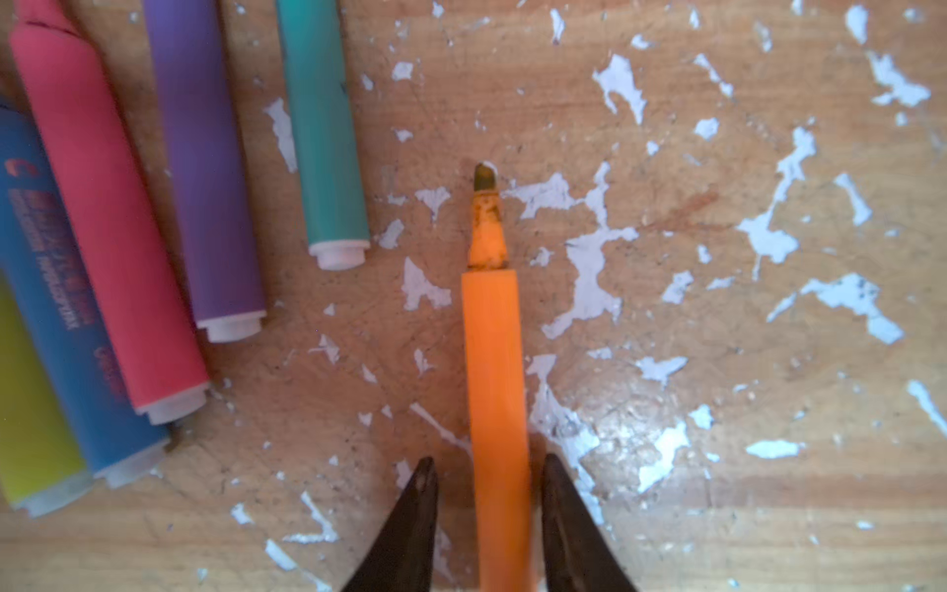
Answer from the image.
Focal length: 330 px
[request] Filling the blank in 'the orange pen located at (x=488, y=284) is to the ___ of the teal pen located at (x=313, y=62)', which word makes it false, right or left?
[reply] left
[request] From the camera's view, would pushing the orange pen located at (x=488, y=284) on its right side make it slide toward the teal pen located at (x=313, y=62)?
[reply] yes
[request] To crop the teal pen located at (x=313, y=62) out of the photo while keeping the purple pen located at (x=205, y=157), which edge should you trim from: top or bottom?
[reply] top
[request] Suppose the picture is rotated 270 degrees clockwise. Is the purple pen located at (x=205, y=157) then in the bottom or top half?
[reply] bottom
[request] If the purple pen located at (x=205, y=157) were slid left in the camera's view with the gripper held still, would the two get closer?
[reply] no
